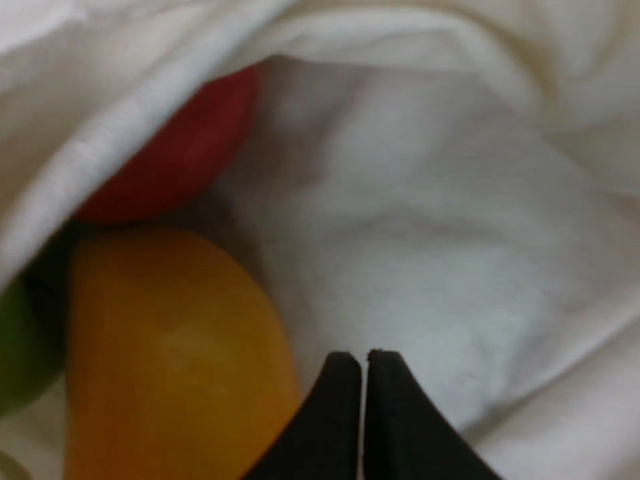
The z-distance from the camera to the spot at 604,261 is 17.7 cm.
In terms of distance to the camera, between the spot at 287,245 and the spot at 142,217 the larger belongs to the spot at 287,245.
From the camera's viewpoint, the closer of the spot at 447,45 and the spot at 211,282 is the spot at 211,282.
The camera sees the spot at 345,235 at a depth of 19.2 cm.
